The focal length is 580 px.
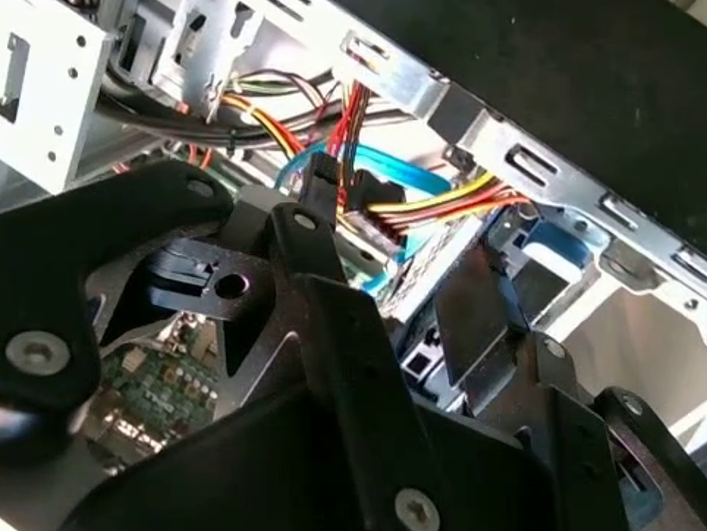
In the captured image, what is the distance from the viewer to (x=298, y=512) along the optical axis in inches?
2.60

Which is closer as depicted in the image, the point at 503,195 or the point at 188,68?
the point at 503,195

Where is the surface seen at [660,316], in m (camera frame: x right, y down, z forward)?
(0.130, 0.021, 0.243)

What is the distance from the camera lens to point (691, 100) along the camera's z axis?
0.376 feet

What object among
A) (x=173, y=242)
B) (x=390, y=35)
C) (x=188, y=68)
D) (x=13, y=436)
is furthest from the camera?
(x=188, y=68)

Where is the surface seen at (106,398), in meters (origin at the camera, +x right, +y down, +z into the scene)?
(-0.192, 0.103, 0.448)

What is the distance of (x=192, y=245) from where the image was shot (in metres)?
0.10

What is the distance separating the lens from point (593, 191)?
13.3 centimetres

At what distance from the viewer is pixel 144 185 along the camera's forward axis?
10.1 centimetres

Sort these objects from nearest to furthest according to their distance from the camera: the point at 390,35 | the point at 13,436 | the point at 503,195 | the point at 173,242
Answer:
the point at 13,436, the point at 173,242, the point at 390,35, the point at 503,195

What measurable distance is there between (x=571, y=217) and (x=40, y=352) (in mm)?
124

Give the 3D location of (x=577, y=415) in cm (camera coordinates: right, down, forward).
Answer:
(3.8, 2.5, 9.7)

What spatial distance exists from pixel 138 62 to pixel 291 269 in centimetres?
27.7

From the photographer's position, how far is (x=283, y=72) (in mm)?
296

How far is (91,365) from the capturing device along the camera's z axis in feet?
0.22

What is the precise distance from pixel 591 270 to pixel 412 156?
0.561 feet

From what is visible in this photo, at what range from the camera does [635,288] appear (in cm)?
15.4

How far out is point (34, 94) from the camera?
0.17 meters

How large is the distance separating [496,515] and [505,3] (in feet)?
0.31

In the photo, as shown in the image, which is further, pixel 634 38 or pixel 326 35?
pixel 326 35

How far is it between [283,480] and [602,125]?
9.7 cm

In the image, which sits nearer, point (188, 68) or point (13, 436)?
point (13, 436)
